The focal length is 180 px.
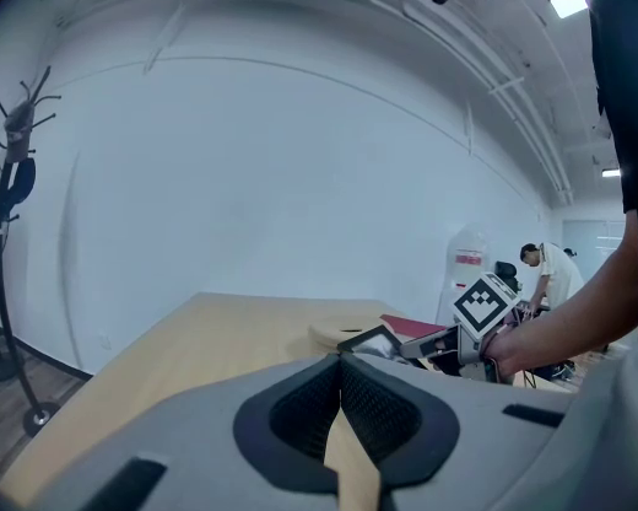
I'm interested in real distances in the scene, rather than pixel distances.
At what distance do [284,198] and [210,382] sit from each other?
0.824m

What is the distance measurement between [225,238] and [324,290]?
0.578 m

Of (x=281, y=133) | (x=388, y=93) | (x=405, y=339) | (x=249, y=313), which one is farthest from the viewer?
(x=388, y=93)

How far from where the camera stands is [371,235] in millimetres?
1056

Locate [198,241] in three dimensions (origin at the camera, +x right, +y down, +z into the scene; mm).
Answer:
(-588, -70, 822)

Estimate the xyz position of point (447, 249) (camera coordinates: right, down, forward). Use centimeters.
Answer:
(98.2, -4.7, 124.0)

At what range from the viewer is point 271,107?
2.822 ft

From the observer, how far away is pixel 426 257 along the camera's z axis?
1.185 meters

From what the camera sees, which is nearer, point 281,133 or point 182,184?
point 182,184

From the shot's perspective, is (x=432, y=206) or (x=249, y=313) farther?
(x=432, y=206)

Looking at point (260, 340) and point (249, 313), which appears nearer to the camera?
point (260, 340)

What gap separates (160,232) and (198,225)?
206mm

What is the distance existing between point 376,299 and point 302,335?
68.6 cm

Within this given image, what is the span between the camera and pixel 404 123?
1078mm

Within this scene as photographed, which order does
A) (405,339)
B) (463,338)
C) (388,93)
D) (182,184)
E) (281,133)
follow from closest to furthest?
1. (463,338)
2. (405,339)
3. (182,184)
4. (281,133)
5. (388,93)

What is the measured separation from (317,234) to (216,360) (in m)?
0.741

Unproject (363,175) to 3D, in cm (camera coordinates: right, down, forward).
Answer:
(25.8, -47.4, 102.0)

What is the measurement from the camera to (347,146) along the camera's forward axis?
38.73 inches

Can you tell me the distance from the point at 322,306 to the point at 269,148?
2.777 feet

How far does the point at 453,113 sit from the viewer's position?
122.5cm

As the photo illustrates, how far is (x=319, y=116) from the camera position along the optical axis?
3.051ft

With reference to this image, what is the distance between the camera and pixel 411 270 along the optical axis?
115.5 centimetres

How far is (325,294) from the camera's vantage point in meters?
1.007
